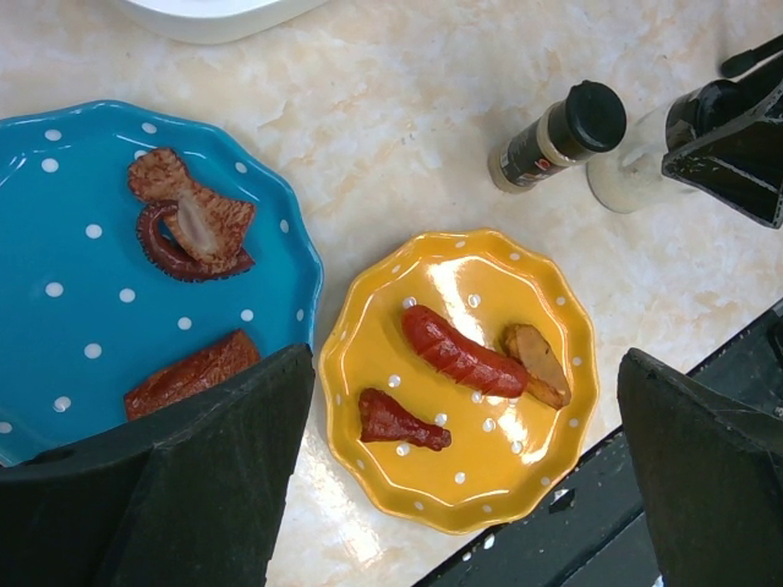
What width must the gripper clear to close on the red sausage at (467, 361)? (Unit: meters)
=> 0.026
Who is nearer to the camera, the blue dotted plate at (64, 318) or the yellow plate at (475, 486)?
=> blue dotted plate
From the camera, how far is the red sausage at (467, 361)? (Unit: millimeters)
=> 329
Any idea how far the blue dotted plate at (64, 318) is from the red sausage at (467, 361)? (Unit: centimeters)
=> 22.1
